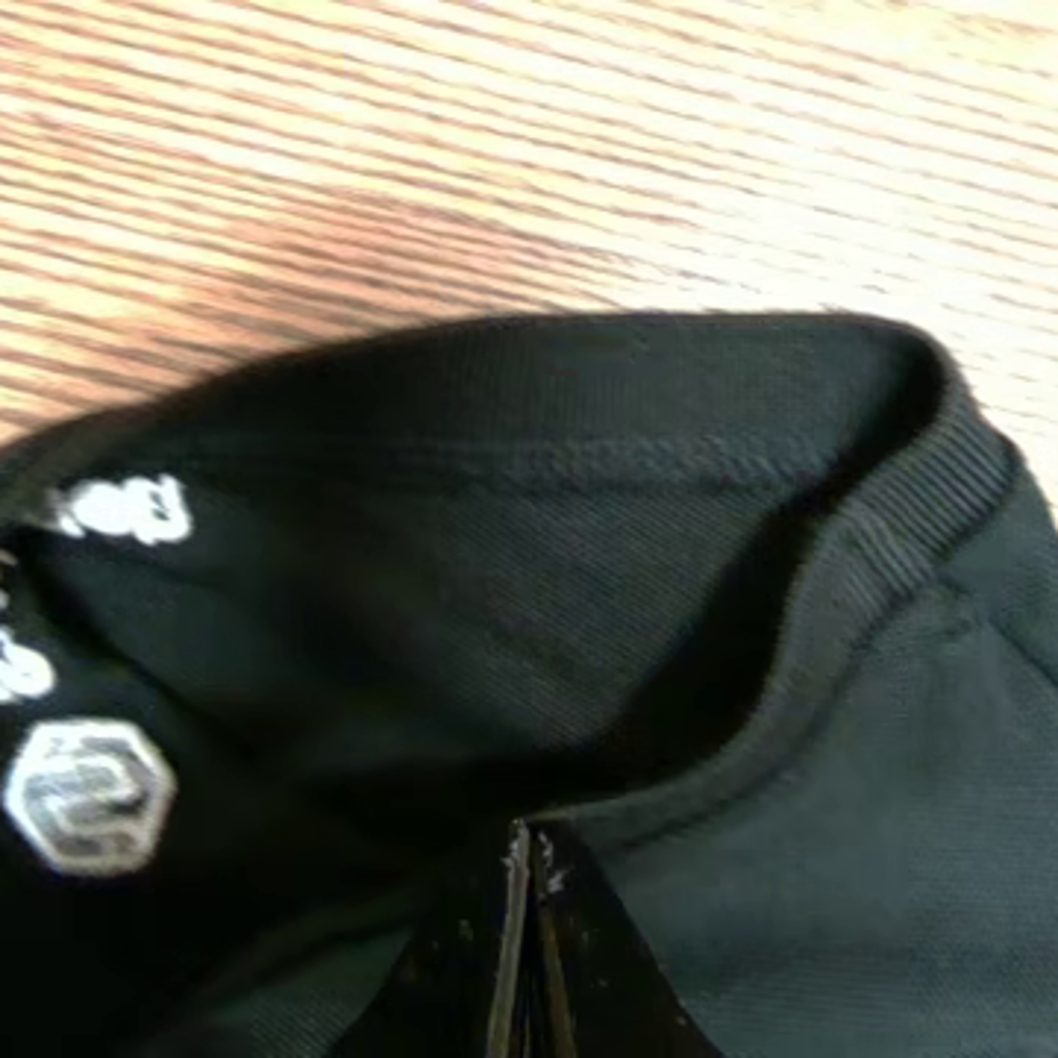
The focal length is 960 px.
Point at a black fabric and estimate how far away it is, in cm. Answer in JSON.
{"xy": [621, 571], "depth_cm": 12.1}
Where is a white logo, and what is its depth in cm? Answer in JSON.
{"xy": [92, 777], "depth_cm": 11.5}
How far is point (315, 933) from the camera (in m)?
0.116
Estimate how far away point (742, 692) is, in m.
0.122
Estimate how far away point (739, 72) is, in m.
0.127
